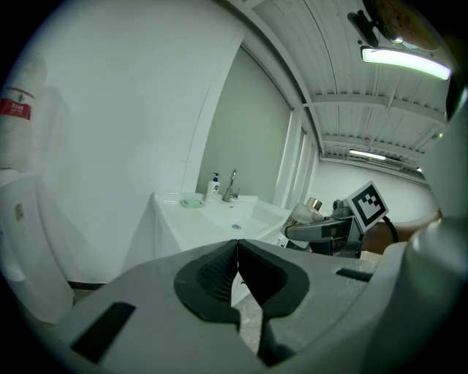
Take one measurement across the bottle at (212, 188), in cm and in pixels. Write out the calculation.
Real span ≈ 20.4 cm
Opposite edges: (210, 202), (216, 173)
Span in the image = sqrt((216 - 210)^2 + (202 - 173)^2) = 30 px
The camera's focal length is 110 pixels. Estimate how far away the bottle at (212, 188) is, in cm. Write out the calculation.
Depth = focal length * real span / span in the image = 110 * 20.4 / 30 = 74.8 cm
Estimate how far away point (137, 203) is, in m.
0.49
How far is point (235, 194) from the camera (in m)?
0.87
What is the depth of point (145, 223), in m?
0.53
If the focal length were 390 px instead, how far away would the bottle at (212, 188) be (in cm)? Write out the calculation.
Depth = focal length * real span / span in the image = 390 * 20.4 / 30 = 265.2 cm
